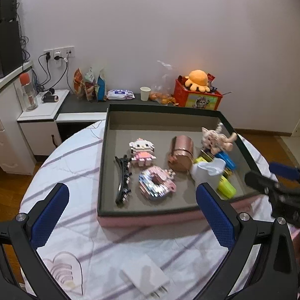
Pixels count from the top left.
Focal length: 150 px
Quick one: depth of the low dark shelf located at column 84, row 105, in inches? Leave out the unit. 40.0
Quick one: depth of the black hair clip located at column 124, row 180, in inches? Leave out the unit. 9.5
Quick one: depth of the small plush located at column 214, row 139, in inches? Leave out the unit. 10.6
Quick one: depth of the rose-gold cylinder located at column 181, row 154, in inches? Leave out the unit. 9.8
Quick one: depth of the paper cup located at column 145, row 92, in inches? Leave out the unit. 42.1
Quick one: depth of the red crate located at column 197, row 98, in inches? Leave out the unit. 39.0
